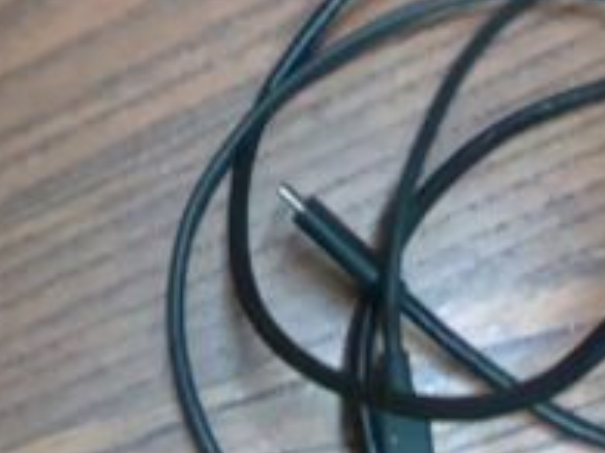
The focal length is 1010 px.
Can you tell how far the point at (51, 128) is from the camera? 26 centimetres.
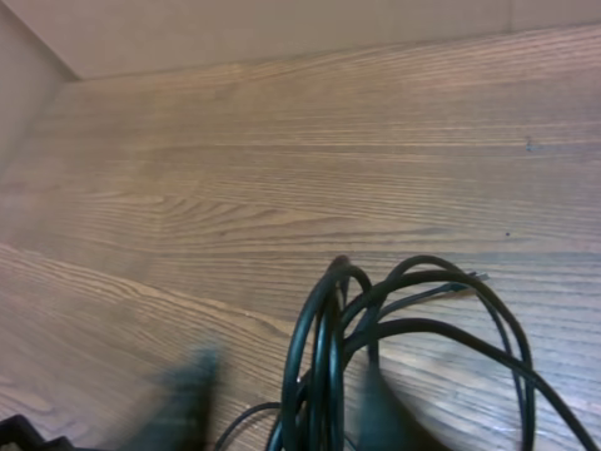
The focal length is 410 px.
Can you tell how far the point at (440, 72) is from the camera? 47 centimetres.
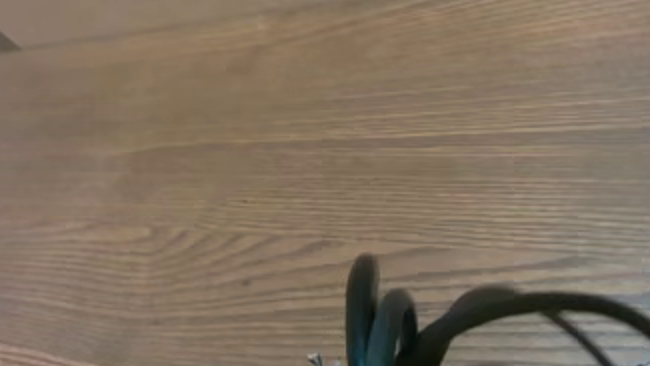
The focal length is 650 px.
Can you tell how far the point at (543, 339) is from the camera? 37 centimetres.
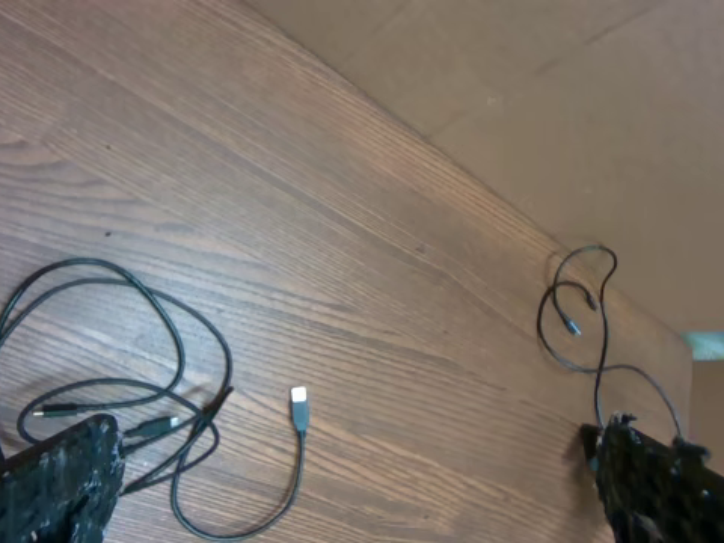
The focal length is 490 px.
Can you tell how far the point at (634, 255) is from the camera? 74 centimetres.
